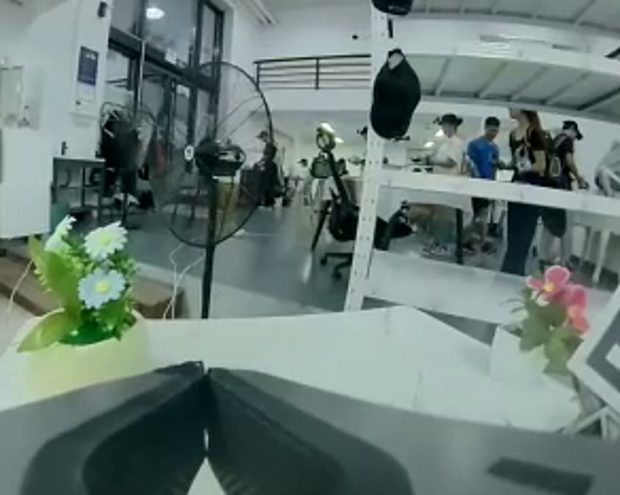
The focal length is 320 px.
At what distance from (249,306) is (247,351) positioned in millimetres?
1509

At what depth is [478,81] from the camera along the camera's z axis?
1.200 metres

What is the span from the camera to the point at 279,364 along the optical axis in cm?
39.8

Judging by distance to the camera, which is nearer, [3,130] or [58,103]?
[3,130]

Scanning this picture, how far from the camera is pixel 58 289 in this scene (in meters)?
0.211

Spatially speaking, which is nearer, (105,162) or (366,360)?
(366,360)

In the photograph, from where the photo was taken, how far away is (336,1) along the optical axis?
6035 mm

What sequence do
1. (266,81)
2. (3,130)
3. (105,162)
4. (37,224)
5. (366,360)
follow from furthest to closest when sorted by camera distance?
(266,81), (105,162), (37,224), (3,130), (366,360)

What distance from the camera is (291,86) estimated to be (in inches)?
274.12

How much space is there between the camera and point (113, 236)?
0.218m

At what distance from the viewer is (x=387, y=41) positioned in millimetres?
926

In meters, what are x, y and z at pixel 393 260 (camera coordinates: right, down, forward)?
(0.375, 0.058, 1.489)

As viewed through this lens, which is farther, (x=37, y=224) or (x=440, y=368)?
(x=37, y=224)

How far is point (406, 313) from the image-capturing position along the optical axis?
2.030 feet

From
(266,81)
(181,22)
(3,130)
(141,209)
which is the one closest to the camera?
(3,130)

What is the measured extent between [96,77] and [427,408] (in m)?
4.324

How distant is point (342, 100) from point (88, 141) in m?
5.503

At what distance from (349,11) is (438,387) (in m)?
7.949

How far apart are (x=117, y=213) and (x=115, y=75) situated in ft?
6.974

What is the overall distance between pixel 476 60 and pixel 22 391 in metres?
1.312

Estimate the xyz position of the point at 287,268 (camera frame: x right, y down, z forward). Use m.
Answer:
(-0.168, 0.166, 2.511)

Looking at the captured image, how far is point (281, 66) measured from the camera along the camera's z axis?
6882 mm

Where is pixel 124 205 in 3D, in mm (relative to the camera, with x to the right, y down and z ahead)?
(-2228, -505, 3393)
